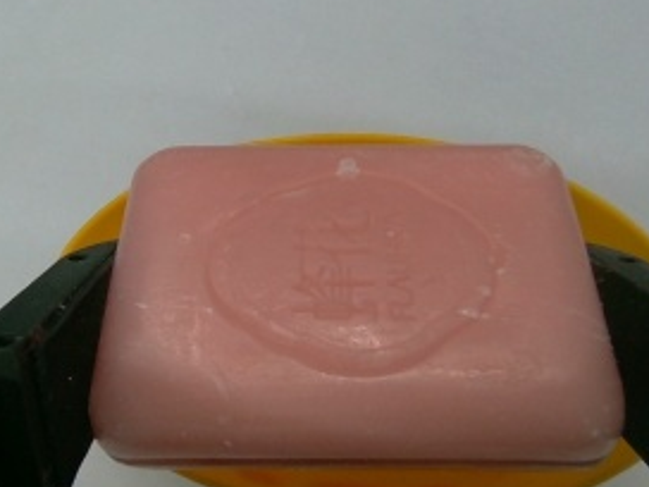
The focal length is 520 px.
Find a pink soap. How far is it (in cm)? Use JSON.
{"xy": [354, 316], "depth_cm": 7.2}
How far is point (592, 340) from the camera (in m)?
0.07
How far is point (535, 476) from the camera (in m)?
0.09
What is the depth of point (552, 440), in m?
0.07
